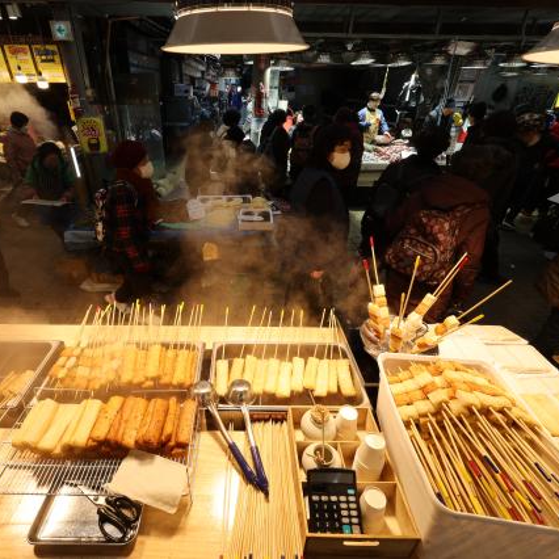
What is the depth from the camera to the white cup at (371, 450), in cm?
160.4
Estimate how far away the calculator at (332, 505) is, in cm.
151.6
